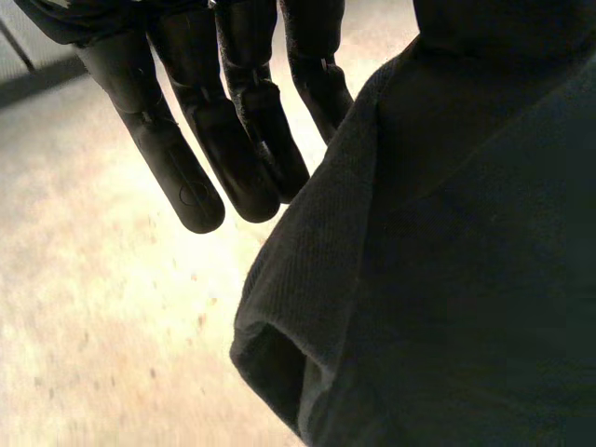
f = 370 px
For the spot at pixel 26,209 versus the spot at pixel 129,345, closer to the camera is the spot at pixel 129,345.
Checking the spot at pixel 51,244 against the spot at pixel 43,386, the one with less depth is the spot at pixel 43,386.
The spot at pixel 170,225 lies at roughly 73.5 cm from the camera.
